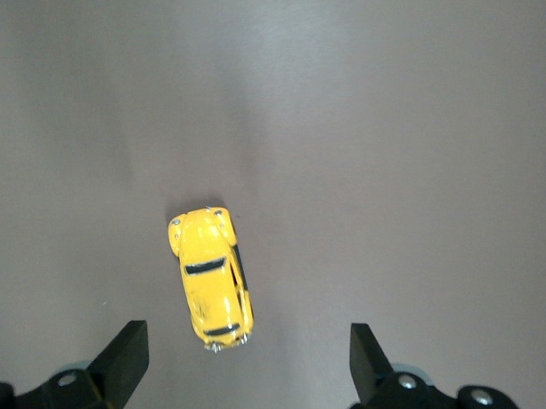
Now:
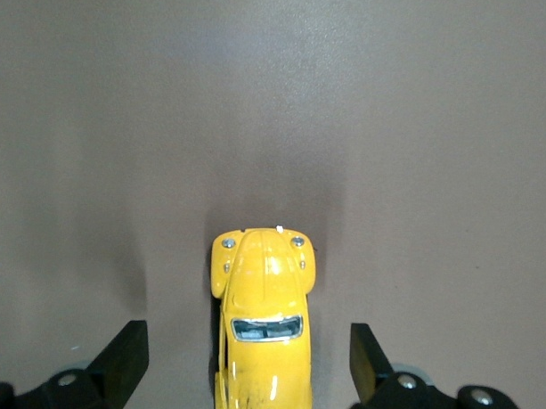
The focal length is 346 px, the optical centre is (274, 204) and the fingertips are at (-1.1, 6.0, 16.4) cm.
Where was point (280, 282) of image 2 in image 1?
[209, 239]
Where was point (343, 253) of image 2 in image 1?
[259, 217]
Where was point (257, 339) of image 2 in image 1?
[199, 274]
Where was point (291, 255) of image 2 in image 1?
[214, 222]
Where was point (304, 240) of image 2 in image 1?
[222, 211]
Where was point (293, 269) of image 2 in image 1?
[216, 230]
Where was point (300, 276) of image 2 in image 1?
[221, 234]
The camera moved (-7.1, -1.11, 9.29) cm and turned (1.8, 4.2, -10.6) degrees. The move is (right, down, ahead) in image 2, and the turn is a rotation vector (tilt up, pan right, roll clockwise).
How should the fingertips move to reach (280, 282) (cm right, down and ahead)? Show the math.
In image 1: (209, 239)
Lens distortion: small
Corrected for the turn = (209, 239) rotated by (-1.8, -4.2, 10.6) degrees = (176, 235)
Shift in x = 176 − 280 = -104 px
Pixels from centre = 176 − 274 = -98 px
Depth = (focal length × move right − pixels from centre × move ahead) / shift = (346 × (-7.1) − (-98) × 9.29) / (-104) = (-2456.6 − (-910.42)) / (-104) = -1546.18 / (-104) = 14.9 cm
Right of the camera = (x − centre x) × depth / focal length = (280 − 274) × 14.9 / 346 = 0.3 cm
Down from the camera = (y − centre y) × depth / focal length = (282 − 204) × 14.9 / 346 = 3.4 cm
From the fingertips = (right, down, depth) − fingertips = (0.3, 3.4, 14.9) − (-1.1, 6.0, 16.4) = (1.4, -2.6, -1.5) cm
Between the fingers? no
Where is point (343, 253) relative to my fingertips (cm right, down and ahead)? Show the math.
In image 1: (259, 217)
Lens distortion: small
Corrected for the turn = (259, 217) rotated by (-1.8, -4.2, 10.6) degrees = (230, 223)
Shift in x = 230 − 343 = -113 px
Pixels from centre = 230 − 274 = -44 px
Depth = (focal length × move right − pixels from centre × move ahead) / shift = (346 × (-7.1) − (-44) × 9.29) / (-113) = (-2456.6 − (-408.76)) / (-113) = -2047.84 / (-113) = 18.1 cm
Right of the camera = (x − centre x) × depth / focal length = (343 − 274) × 18.1 / 346 = 3.6 cm
Down from the camera = (y − centre y) × depth / focal length = (253 − 204) × 18.1 / 346 = 2.6 cm
From the fingertips = (right, down, depth) − fingertips = (3.6, 2.6, 18.1) − (-1.1, 6.0, 16.4) = (4.7, -3.4, 1.7) cm
Between the fingers? no
